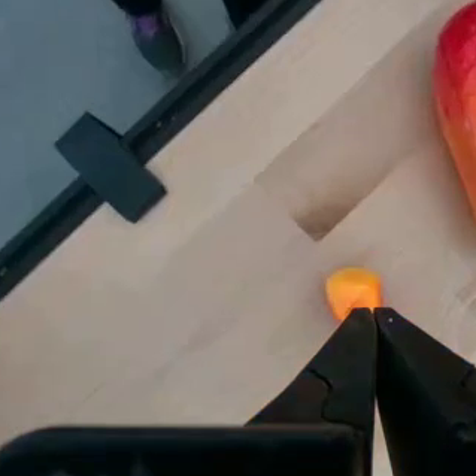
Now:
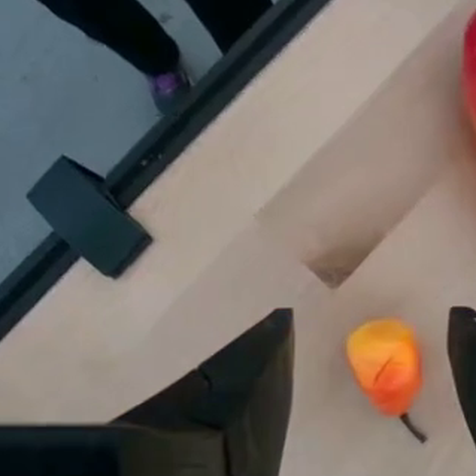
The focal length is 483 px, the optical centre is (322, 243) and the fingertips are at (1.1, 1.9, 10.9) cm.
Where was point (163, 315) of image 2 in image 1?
[175, 255]
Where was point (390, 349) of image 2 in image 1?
[359, 291]
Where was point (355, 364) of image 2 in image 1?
[331, 301]
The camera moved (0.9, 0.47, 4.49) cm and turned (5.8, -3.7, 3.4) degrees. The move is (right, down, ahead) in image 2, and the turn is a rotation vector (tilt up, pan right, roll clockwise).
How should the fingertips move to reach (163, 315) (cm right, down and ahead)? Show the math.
Match in image 1: (175, 255)
Lens distortion: small
Corrected for the turn = (175, 255) rotated by (-5.8, 3.7, -3.4) degrees = (210, 311)
Parallax in x = 210 - 163 = 47 px
Pixels from centre = 210 - 322 = -112 px
Depth = (focal length × move right - pixels from centre × move ahead) / parallax = (483 × 0.9 - (-112) × 4.49) / 47 = (434.7 - (-502.88)) / 47 = 937.58 / 47 = 19.9 cm
Right of the camera = (x - centre x) × depth / focal length = (163 - 322) × 19.9 / 483 = -6.6 cm
Down from the camera = (y - centre y) × depth / focal length = (315 - 243) × 19.9 / 483 = 3.0 cm
Offset = (right, down, depth) - fingertips = (-6.6, 3.0, 19.9) - (1.1, 1.9, 10.9) = (-7.7, 1.1, 9.0) cm
Would closing now pinch that exact spot? no
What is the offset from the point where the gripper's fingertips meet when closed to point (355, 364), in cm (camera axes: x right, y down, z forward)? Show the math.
Match in image 1: (331, 301)
Lens distortion: small
Corrected for the turn = (331, 301) rotated by (-5.8, 3.7, -3.4) degrees = (368, 350)
Parallax in y = 350 - 364 = -14 px
Pixels from centre = 350 - 243 = 107 px
Depth = (focal length × move down - pixels from centre × move ahead) / parallax = (483 × 0.47 - 107 × 4.49) / (-14) = (227.01 - 480.43) / (-14) = -253.42 / (-14) = 18.1 cm
Right of the camera = (x - centre x) × depth / focal length = (355 - 322) × 18.1 / 483 = 1.2 cm
Down from the camera = (y - centre y) × depth / focal length = (364 - 243) × 18.1 / 483 = 4.5 cm
Offset = (right, down, depth) - fingertips = (1.2, 4.5, 18.1) - (1.1, 1.9, 10.9) = (0.1, 2.6, 7.2) cm
Would closing now pinch that exact spot? no
